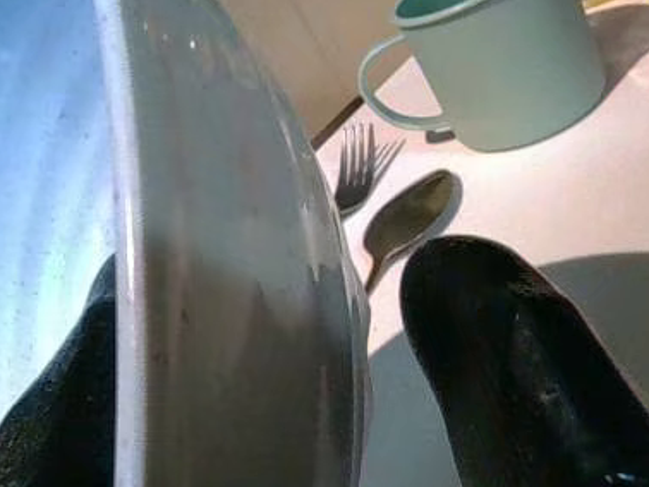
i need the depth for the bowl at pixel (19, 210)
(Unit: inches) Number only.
7.1
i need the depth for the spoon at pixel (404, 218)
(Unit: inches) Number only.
13.6
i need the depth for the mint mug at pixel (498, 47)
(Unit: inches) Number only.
12.3
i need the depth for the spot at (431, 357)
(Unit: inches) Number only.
3.4
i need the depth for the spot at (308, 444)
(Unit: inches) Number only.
2.9
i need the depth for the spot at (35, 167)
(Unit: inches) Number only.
6.8
